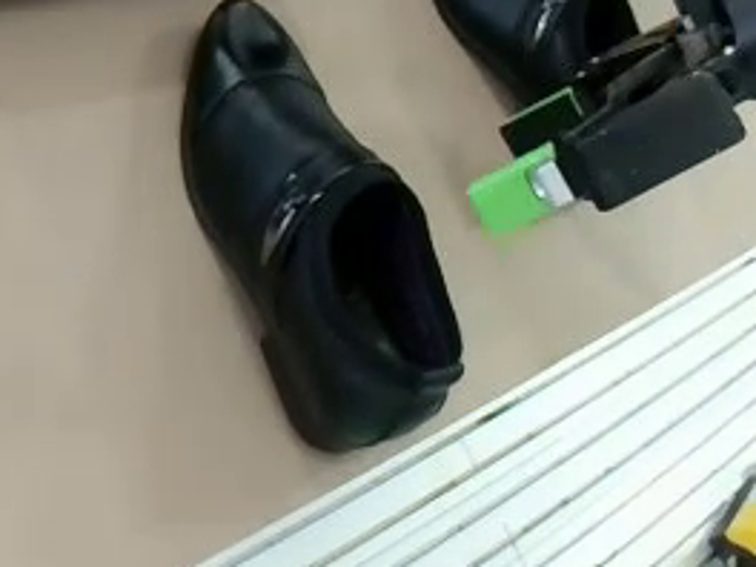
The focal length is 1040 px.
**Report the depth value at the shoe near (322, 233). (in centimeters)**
50.8 cm.

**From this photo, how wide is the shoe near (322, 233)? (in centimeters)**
10.5 cm.

